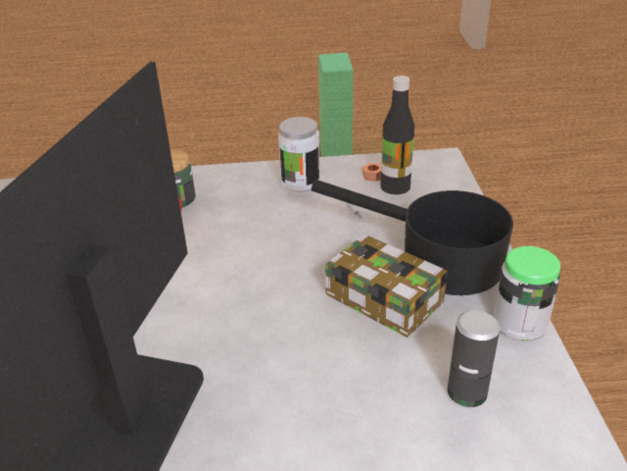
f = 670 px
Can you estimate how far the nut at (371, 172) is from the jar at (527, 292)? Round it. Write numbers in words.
twenty inches
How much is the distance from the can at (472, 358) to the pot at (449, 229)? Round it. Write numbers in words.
sixteen inches
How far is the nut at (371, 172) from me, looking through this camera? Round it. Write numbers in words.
fifty-four inches
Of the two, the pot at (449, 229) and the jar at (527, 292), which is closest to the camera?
the jar
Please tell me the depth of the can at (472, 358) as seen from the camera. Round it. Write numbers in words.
thirty-four inches
